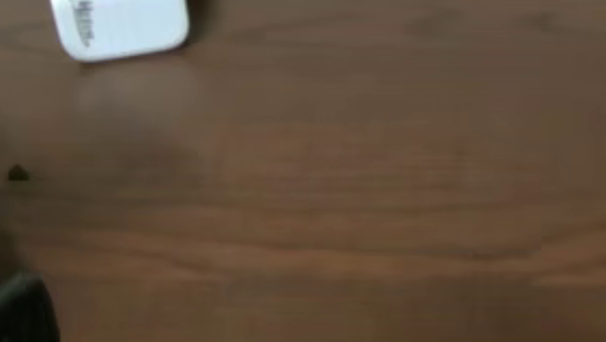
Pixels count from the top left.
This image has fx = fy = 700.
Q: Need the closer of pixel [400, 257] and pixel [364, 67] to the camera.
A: pixel [400, 257]
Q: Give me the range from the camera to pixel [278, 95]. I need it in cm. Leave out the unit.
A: 45.4
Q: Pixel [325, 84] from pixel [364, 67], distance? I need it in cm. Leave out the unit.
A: 3.3
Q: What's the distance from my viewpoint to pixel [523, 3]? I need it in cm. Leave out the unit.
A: 53.1
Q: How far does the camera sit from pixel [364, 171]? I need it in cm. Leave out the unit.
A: 38.5
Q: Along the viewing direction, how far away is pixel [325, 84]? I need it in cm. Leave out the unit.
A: 46.1
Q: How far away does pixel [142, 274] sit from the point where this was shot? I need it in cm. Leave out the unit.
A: 34.3
